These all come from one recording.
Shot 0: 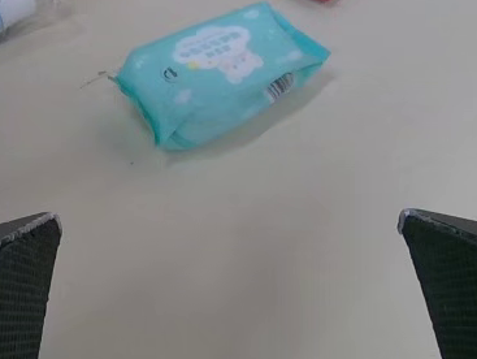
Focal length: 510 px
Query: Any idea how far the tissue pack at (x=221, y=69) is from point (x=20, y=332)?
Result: About 157 millimetres
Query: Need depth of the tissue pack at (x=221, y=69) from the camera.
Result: About 213 millimetres
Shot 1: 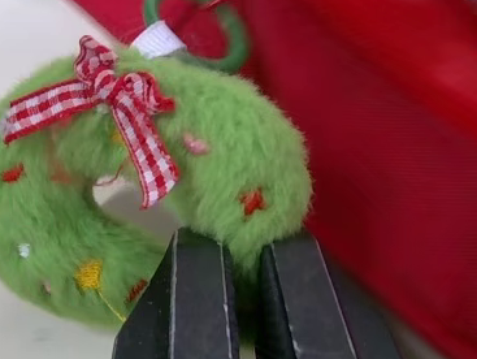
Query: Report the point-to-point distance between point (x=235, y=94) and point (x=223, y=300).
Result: About 34 millimetres
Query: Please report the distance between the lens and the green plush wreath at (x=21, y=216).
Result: About 89 millimetres
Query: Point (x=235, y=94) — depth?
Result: About 85 millimetres
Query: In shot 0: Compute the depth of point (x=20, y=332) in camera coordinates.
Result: About 75 millimetres
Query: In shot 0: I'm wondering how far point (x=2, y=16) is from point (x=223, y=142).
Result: About 124 millimetres
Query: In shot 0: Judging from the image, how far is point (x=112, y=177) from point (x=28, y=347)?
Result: About 123 millimetres
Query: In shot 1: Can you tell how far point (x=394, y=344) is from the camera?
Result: About 66 millimetres
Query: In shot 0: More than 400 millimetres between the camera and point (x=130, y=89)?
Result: No
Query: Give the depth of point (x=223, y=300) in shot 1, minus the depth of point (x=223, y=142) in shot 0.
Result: -146 millimetres
